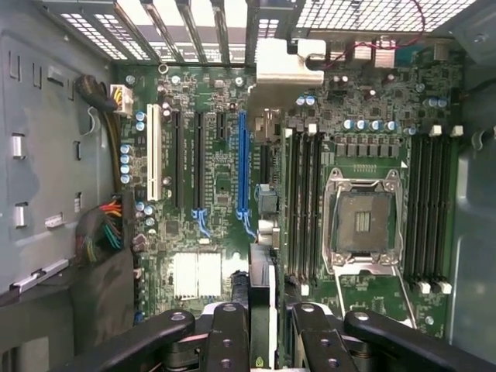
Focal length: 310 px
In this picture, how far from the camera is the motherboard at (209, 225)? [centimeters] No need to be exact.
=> 29
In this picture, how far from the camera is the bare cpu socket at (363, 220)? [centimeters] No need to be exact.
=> 29
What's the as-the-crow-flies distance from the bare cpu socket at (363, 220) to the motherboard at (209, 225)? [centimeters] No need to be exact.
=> 15
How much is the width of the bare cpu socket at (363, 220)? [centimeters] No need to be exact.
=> 5
